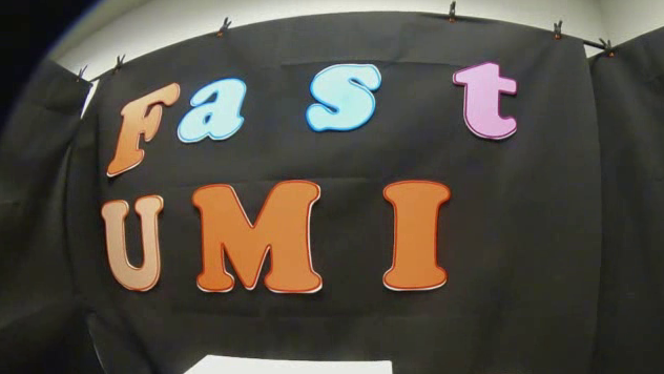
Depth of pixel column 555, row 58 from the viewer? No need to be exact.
34 in.
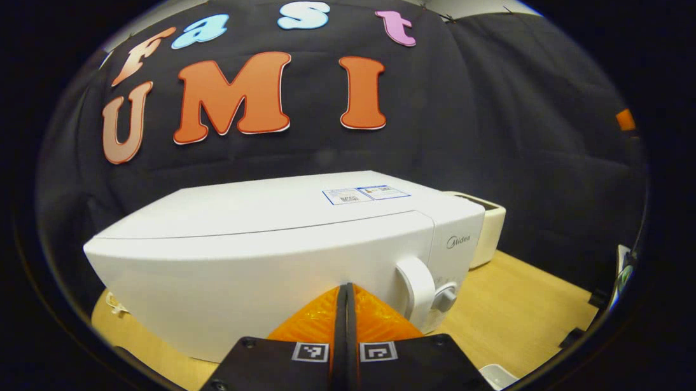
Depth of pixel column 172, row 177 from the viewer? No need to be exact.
18 in.
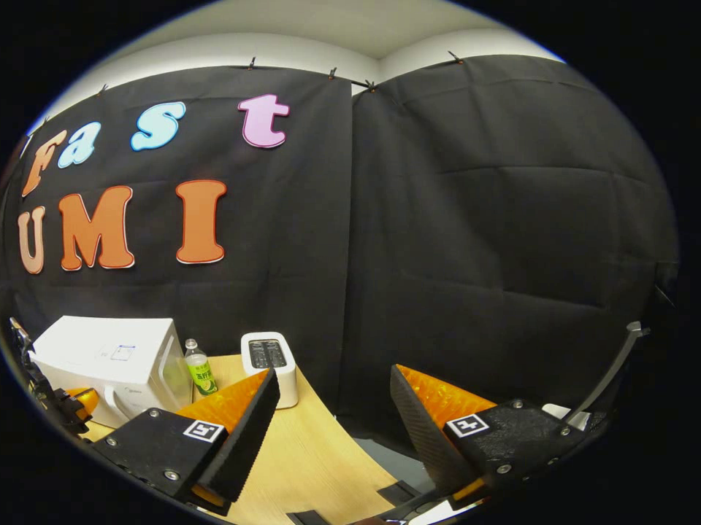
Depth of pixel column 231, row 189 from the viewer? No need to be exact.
26 in.
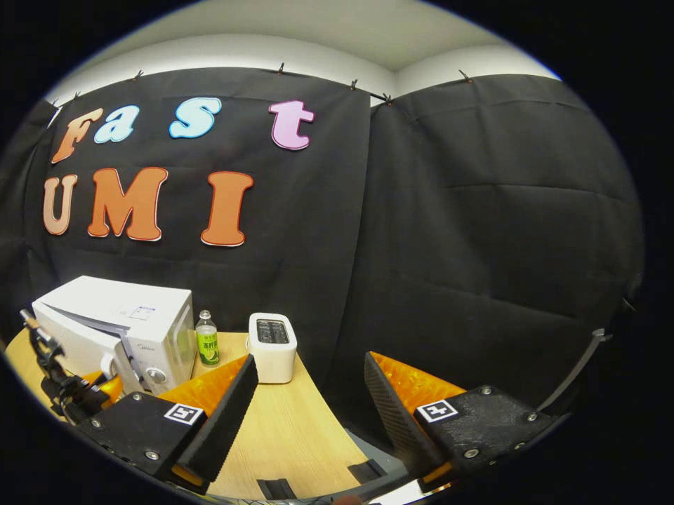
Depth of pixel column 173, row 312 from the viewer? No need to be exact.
16 in.
